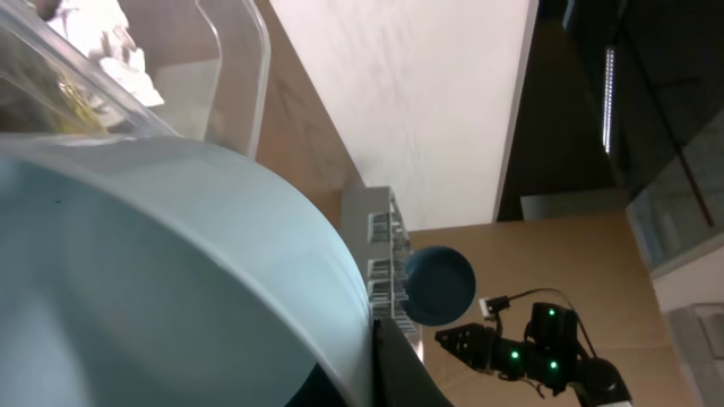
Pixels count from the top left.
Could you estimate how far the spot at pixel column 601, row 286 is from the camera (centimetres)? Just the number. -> 107.0
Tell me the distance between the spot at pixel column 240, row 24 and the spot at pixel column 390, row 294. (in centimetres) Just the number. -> 50.7
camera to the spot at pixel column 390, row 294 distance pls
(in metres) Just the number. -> 0.649
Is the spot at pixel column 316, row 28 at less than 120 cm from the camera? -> Yes
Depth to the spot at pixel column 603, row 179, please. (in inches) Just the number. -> 72.7
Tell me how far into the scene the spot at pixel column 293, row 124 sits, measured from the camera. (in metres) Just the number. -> 0.553
